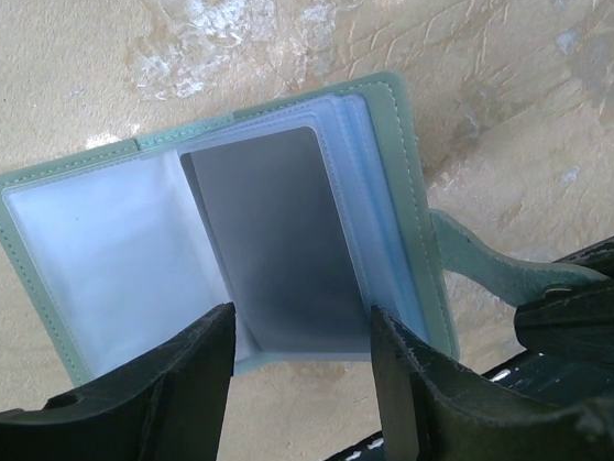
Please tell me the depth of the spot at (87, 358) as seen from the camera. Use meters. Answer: 0.180 m or so.
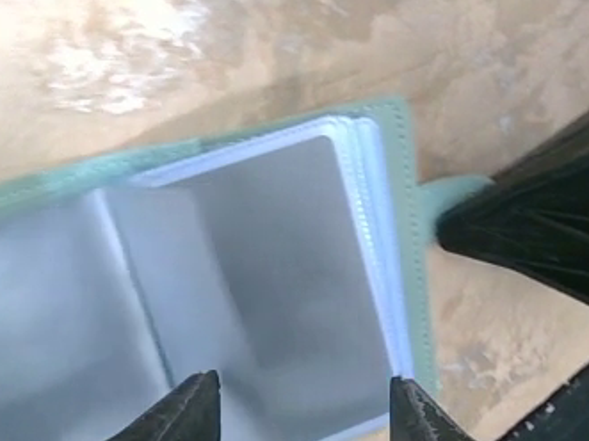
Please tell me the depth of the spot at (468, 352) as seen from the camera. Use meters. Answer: 0.263 m or so.
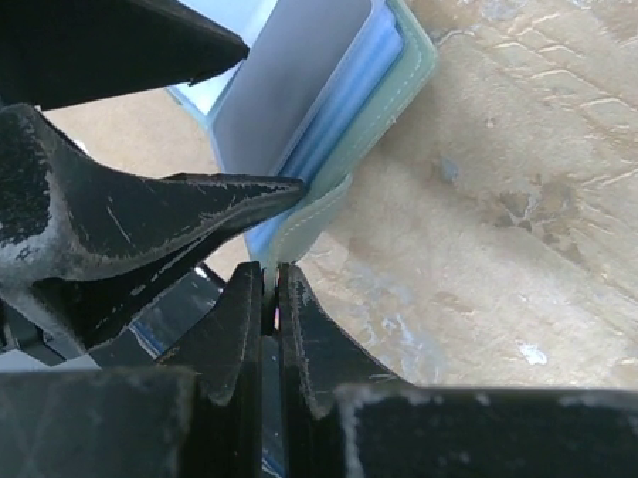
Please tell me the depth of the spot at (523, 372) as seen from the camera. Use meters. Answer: 0.204 m or so.
